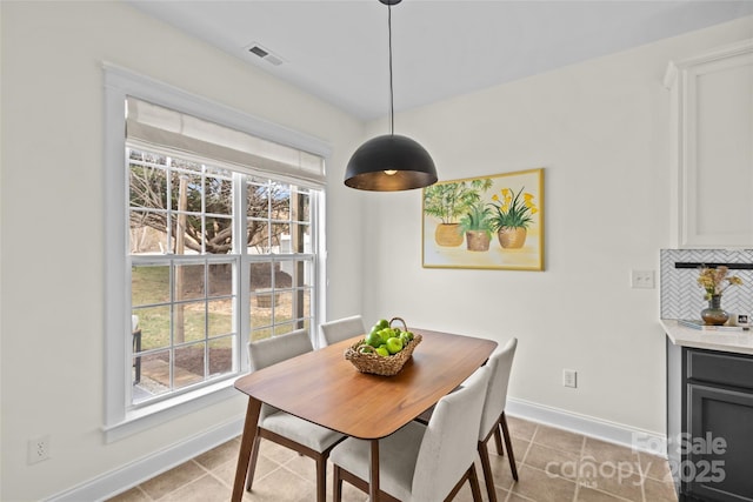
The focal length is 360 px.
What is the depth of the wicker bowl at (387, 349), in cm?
168.8
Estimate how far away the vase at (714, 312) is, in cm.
204.7
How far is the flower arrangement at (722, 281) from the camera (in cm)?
204.7
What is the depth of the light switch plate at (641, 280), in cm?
238.1
